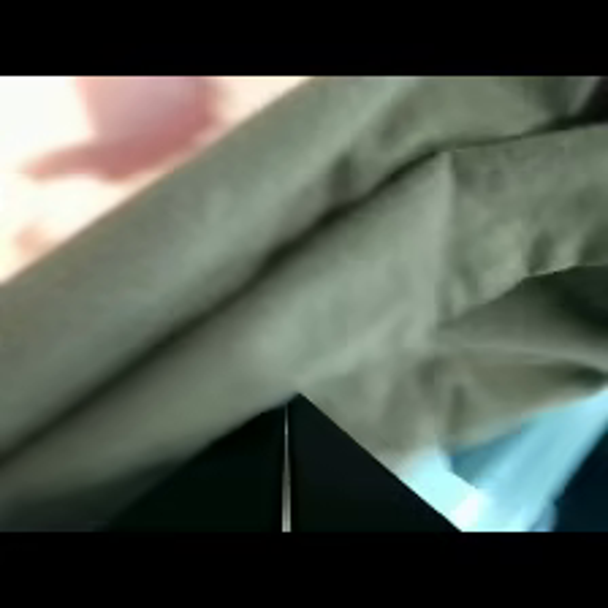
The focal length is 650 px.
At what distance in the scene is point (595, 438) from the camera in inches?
19.84

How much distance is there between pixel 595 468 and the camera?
0.497 m

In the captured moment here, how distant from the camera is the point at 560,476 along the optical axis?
50.5 cm
